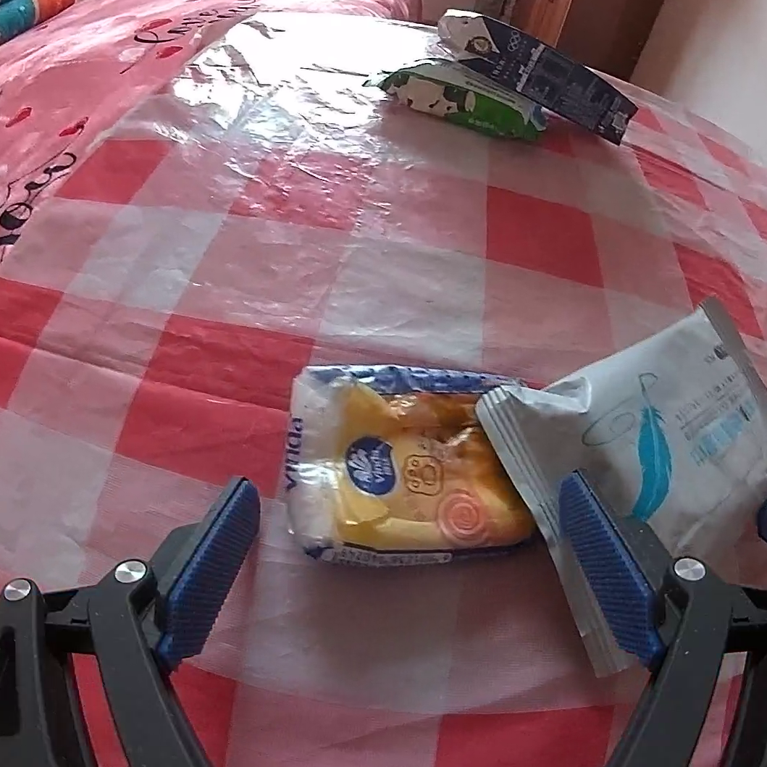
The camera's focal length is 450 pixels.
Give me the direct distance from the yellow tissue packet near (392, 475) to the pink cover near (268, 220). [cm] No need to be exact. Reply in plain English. The 3D distance between the yellow tissue packet near (392, 475) and the pink cover near (268, 220) comes to 12 cm.
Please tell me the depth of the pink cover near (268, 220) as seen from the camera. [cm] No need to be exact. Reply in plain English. Relative to the camera, the pink cover near (268, 220) sits at a depth of 18 cm.
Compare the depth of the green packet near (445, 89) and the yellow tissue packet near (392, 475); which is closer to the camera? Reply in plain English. Looking at the green packet near (445, 89) and the yellow tissue packet near (392, 475), what sits nearer the lens is the yellow tissue packet.
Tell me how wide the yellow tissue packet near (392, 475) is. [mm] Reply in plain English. A grasp on the yellow tissue packet near (392, 475) requires a jaw opening of about 61 mm.
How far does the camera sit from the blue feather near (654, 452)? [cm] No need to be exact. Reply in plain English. The blue feather near (654, 452) sits 12 cm from the camera.
